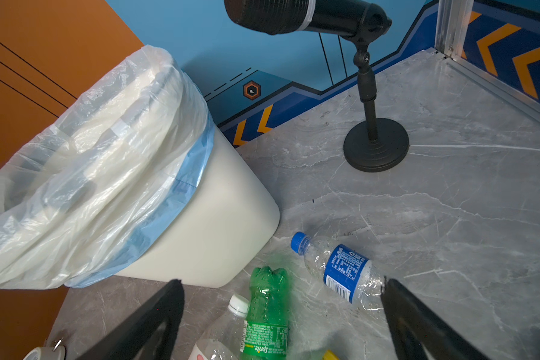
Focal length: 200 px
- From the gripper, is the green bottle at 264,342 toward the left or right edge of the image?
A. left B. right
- A. left
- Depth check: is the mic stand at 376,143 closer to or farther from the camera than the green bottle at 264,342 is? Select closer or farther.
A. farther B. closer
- A. farther
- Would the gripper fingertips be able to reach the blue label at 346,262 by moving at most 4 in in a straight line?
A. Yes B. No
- B. No
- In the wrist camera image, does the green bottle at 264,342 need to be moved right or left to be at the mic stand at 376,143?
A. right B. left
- A. right
